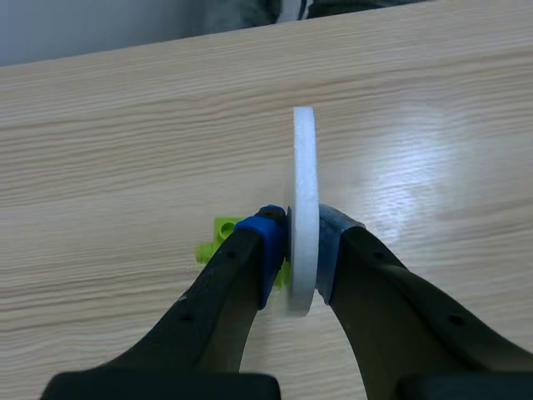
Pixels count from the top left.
1. Along the viewing direction, how far away is the white disc, in inches? Roughly is fine. Leave out the unit.
5
2. What does the white disc measure lengthwise, in inches? Roughly is fine. Leave out the unit.
3
